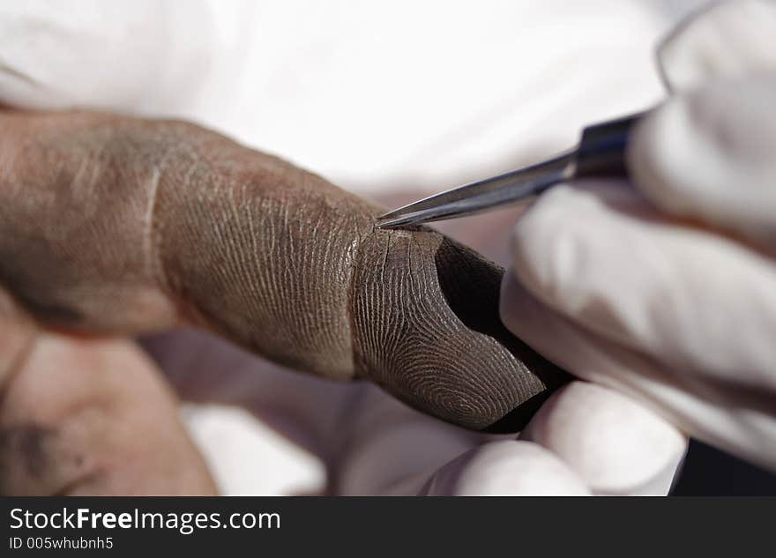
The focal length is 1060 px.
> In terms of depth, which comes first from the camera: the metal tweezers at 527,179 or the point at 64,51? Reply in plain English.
Should be the metal tweezers at 527,179.
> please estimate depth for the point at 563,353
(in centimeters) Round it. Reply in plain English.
Its depth is about 14 cm.
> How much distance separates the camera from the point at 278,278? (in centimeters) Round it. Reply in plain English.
Somewhere near 16 cm.
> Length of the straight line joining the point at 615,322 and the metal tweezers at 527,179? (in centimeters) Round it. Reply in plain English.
roughly 2 cm
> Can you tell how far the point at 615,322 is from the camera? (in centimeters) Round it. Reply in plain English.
Somewhere near 13 cm.
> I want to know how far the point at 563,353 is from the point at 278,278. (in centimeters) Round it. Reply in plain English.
Around 5 cm.
